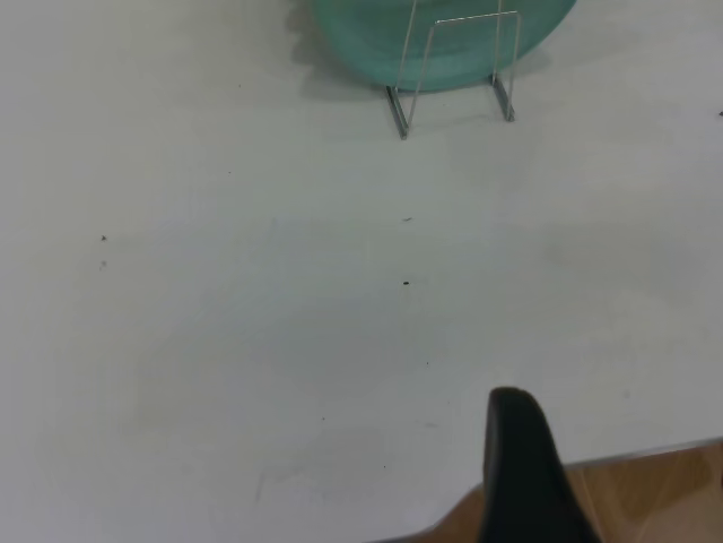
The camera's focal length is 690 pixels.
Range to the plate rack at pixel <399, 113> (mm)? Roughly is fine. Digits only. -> 559
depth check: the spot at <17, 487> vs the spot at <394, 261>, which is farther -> spot at <394, 261>
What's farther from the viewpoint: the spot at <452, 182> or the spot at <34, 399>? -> spot at <452, 182>
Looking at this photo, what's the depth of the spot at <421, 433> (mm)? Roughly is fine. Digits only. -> 427
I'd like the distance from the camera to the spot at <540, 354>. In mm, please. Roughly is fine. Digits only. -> 454
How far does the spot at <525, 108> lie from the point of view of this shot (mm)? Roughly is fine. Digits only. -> 574
